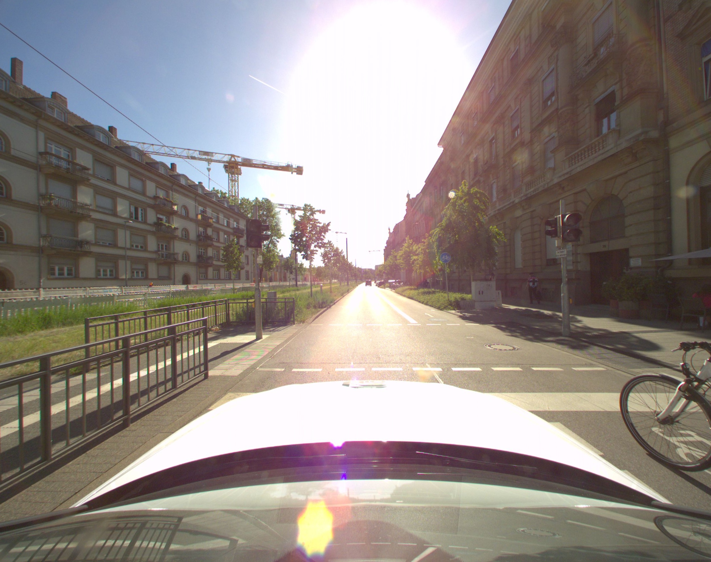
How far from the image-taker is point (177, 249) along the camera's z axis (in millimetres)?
35553

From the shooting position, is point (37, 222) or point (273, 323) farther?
point (37, 222)

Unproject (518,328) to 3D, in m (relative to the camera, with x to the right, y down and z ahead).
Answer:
(4.95, 1.50, 8.32)

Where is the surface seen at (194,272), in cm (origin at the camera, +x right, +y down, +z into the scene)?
(-2427, -97, 3887)

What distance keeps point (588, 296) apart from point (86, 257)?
3690 cm

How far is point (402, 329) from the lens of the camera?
8.38m

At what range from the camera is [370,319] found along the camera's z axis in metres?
10.7

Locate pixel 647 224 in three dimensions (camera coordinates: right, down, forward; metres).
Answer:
(10.45, -1.96, 9.68)

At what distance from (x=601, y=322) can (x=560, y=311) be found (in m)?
2.87

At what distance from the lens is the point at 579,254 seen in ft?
42.7

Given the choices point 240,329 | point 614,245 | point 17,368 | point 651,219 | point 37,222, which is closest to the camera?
point 17,368

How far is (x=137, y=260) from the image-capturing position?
2924 cm

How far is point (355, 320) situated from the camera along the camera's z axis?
10376 mm

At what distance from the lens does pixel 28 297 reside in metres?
12.7

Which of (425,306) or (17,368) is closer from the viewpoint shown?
(17,368)

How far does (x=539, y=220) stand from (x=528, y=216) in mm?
920

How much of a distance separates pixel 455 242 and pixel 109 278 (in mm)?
31937

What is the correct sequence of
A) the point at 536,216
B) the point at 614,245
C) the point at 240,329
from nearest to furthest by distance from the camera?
the point at 240,329, the point at 614,245, the point at 536,216

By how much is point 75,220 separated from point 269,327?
2679 centimetres

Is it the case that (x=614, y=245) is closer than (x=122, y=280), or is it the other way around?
(x=614, y=245)

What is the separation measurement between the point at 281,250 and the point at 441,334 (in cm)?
6673

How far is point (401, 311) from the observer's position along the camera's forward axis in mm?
13526

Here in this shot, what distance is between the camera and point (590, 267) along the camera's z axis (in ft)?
42.3
